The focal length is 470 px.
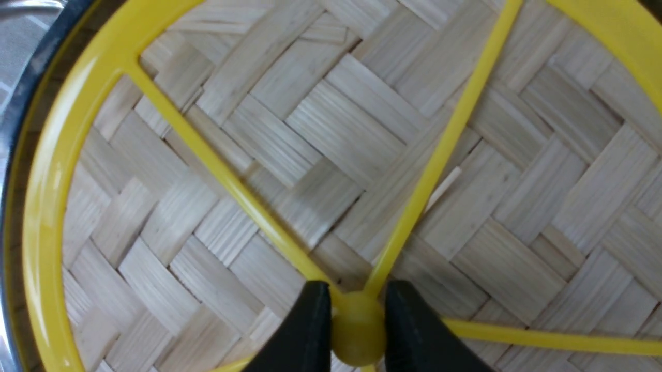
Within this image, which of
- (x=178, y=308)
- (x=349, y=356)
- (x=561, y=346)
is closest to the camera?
(x=349, y=356)

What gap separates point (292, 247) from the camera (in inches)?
5.00

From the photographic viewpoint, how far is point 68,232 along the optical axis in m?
0.151

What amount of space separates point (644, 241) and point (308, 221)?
88 mm

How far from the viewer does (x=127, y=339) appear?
0.148 metres

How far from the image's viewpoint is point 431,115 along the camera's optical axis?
0.125 m

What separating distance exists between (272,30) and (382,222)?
0.208ft

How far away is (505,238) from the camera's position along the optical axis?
0.124 m

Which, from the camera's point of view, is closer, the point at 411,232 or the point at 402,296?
the point at 402,296

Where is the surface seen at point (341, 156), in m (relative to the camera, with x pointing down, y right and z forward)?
(-0.010, 0.000, 0.128)

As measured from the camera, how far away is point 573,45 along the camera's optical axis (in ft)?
0.412

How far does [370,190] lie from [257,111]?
39mm

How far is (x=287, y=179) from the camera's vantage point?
13.0 centimetres

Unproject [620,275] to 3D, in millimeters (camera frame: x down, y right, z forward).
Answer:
(21, 73, 123)

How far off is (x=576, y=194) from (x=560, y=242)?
0.043 feet

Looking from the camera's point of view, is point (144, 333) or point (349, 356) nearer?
point (349, 356)

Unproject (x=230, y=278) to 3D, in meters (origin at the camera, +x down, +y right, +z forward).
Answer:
(0.024, -0.032, 0.136)

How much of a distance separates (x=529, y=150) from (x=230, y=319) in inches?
3.80

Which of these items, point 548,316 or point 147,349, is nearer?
point 548,316

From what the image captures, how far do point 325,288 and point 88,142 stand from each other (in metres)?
0.094

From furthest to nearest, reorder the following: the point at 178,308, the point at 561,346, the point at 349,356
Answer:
the point at 178,308, the point at 561,346, the point at 349,356

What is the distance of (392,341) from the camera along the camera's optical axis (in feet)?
0.340

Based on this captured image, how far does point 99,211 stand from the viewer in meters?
0.149
